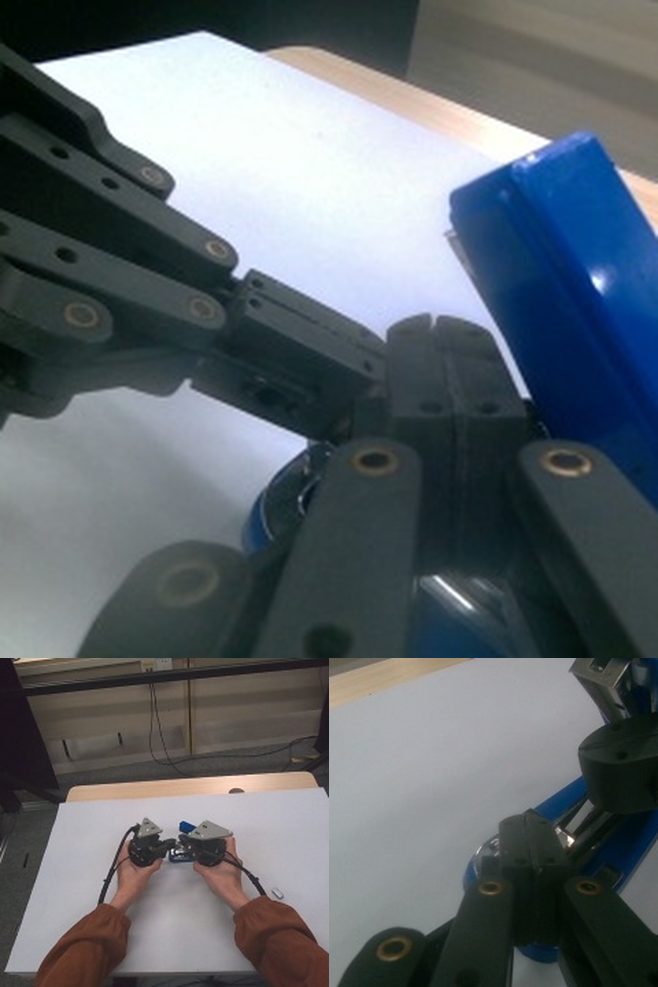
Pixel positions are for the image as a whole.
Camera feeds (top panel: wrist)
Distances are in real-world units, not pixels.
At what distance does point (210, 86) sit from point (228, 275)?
0.29m

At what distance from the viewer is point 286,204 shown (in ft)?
0.90

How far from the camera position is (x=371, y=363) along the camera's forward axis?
0.12 m

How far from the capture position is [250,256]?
242 mm

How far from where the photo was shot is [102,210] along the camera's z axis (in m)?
0.12

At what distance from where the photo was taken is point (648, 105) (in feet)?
3.88

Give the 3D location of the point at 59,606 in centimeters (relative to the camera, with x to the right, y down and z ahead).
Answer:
(-6.0, 6.2, 13.8)

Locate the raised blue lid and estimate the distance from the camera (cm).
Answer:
[613,344], 6.9 cm

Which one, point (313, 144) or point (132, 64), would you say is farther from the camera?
point (132, 64)

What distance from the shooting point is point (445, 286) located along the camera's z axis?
0.23 meters

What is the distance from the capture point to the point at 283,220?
26.3cm

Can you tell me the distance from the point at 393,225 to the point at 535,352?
0.633 ft

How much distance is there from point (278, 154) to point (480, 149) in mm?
142

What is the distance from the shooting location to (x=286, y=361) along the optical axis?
11.9cm

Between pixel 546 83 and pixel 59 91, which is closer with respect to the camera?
pixel 59 91

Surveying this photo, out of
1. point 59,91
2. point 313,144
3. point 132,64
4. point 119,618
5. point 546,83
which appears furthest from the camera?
point 546,83

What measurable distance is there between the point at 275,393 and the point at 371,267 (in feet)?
0.41

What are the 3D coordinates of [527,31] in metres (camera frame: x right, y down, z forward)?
(0.441, -0.660, 1.279)
